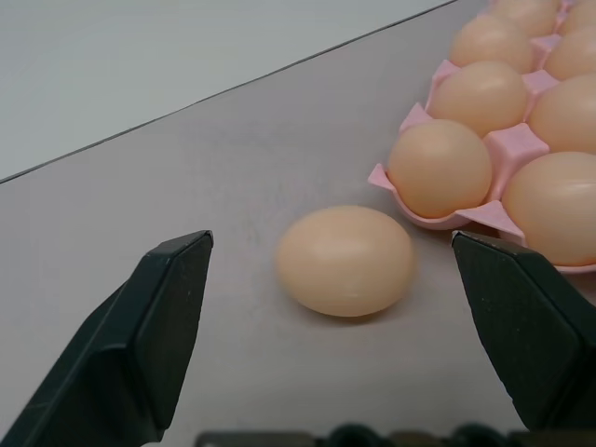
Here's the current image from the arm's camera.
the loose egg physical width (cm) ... 4.7
